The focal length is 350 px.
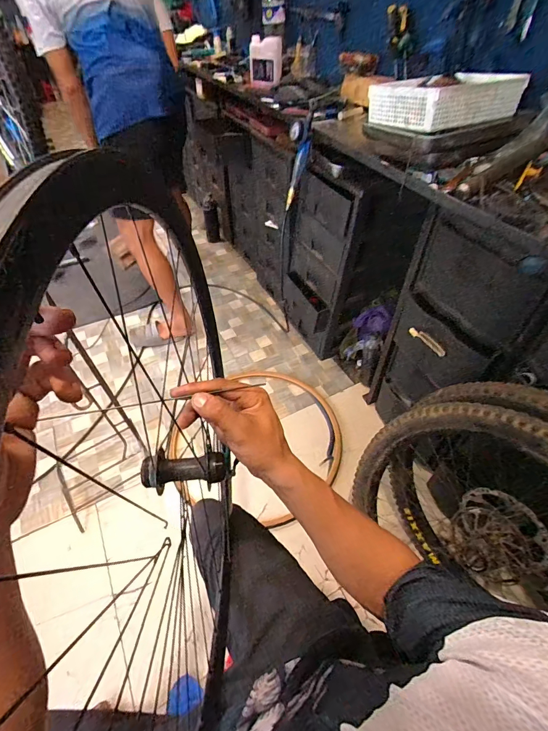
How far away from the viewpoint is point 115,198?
1.349m

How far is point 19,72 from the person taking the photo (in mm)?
1239

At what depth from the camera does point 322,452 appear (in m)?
1.313

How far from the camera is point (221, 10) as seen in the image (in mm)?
2008

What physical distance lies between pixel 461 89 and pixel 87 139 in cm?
130.7

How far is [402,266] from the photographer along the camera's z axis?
1.079 m

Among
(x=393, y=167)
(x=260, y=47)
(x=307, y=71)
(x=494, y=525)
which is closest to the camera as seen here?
(x=494, y=525)

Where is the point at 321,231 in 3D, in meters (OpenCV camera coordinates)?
(0.181, -0.505, 1.340)

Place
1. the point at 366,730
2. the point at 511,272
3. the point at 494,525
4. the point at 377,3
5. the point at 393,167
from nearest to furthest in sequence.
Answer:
the point at 366,730 → the point at 511,272 → the point at 494,525 → the point at 393,167 → the point at 377,3

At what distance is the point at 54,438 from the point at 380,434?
1.231 m

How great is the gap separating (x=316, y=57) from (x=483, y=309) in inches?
56.33

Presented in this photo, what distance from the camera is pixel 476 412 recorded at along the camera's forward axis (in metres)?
0.787

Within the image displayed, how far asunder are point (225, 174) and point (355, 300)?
45.73 inches

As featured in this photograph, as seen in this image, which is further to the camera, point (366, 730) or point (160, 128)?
point (160, 128)

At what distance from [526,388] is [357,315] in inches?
28.29

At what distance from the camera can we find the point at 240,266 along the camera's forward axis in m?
2.189

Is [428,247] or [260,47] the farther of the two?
[260,47]

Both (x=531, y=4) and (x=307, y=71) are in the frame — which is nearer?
(x=531, y=4)

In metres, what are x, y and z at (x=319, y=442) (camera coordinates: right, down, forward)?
(0.171, 0.292, 1.338)

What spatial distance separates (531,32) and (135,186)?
127.4 centimetres

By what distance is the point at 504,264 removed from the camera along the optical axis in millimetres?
721

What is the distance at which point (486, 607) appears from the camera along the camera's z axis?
299mm

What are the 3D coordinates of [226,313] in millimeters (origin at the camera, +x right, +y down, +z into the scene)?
(-269, -293, 2017)
